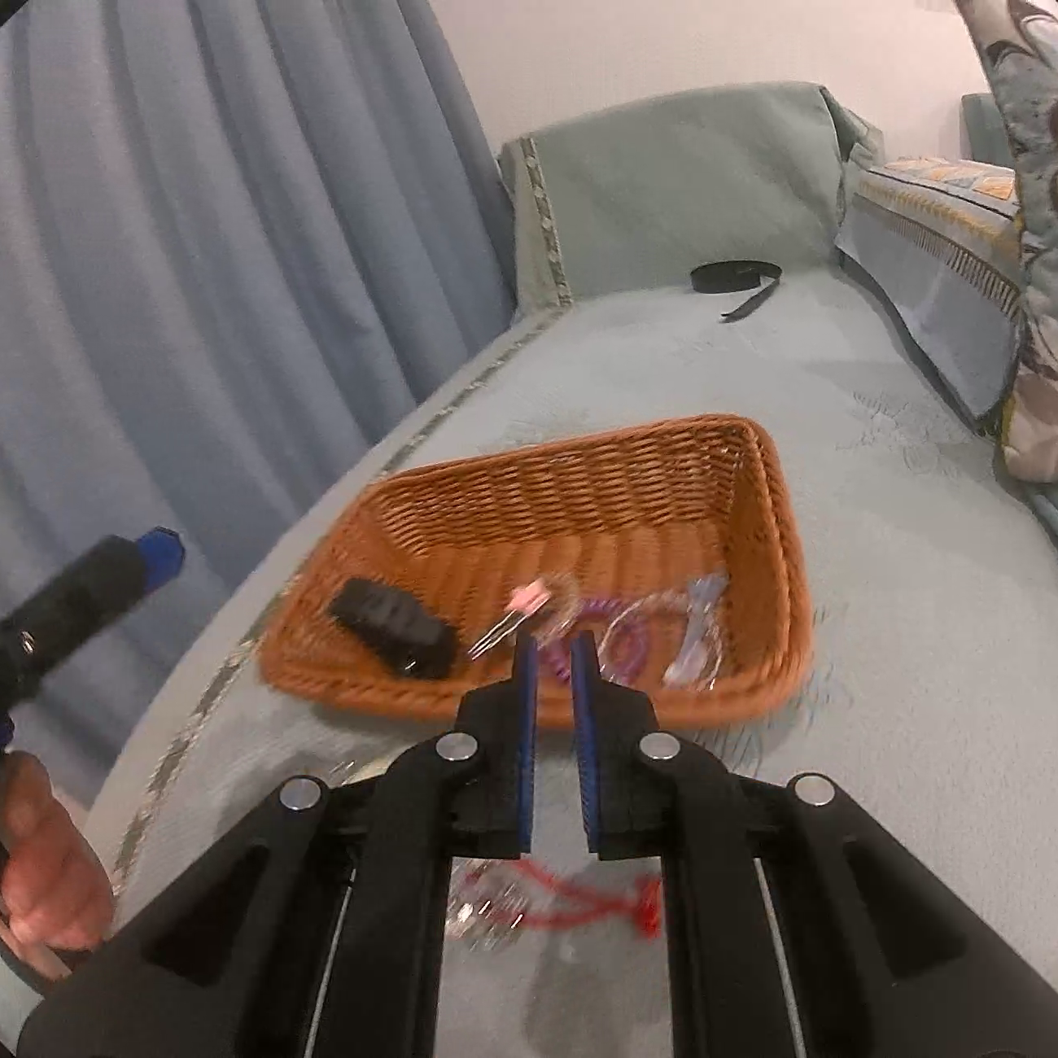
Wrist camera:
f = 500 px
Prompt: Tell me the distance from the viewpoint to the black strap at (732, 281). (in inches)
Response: ~31.5 inches

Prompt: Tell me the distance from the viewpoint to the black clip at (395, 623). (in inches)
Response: ~9.3 inches

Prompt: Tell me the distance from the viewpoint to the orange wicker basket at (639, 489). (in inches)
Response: ~12.2 inches

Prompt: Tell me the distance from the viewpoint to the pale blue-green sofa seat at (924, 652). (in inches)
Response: ~7.7 inches

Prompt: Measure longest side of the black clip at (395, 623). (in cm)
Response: ~7.4 centimetres

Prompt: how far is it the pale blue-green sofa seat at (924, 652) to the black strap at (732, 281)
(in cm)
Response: ~80.7 centimetres

